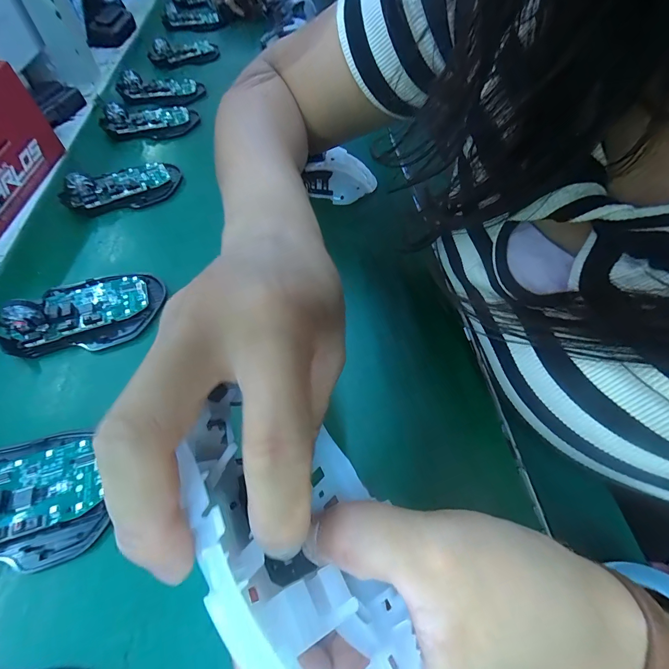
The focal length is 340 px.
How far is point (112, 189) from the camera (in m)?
0.34
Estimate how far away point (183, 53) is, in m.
0.54
